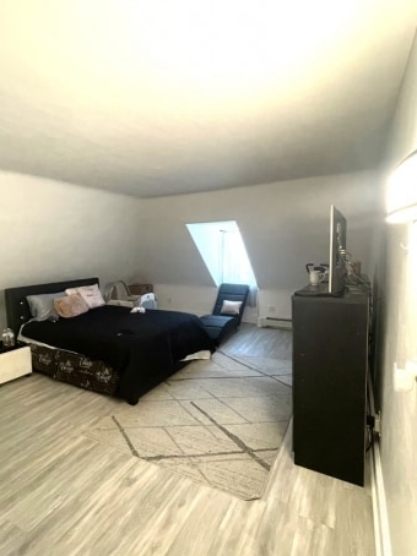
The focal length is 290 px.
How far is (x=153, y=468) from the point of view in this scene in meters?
2.02

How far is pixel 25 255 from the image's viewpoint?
3627 mm

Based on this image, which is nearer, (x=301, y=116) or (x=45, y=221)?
(x=301, y=116)

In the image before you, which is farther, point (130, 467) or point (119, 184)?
point (119, 184)

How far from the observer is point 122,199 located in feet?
13.8

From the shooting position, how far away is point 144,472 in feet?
6.51

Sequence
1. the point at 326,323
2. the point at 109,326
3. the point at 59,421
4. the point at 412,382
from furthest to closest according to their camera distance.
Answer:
the point at 109,326
the point at 59,421
the point at 326,323
the point at 412,382

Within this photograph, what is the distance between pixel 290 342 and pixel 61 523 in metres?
3.73

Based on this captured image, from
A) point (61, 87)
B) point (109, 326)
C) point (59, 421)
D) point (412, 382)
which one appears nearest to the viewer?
point (412, 382)

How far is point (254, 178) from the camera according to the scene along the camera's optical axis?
3.61 m

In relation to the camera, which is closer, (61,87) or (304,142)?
(61,87)

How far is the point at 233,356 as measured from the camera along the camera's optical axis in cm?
410

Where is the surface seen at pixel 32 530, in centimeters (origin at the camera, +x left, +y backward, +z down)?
(97, -154, 139)

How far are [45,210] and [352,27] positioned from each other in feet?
10.8

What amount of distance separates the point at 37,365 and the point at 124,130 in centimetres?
293

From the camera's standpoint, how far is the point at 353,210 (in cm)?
382

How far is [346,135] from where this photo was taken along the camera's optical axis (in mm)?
2464

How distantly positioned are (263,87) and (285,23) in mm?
462

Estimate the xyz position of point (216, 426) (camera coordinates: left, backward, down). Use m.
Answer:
(-0.06, -2.53, 1.28)

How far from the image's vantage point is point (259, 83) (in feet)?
5.34

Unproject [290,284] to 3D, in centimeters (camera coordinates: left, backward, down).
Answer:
(-140, -524, 12)

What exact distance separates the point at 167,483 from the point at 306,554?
86 cm

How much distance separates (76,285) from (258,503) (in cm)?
393
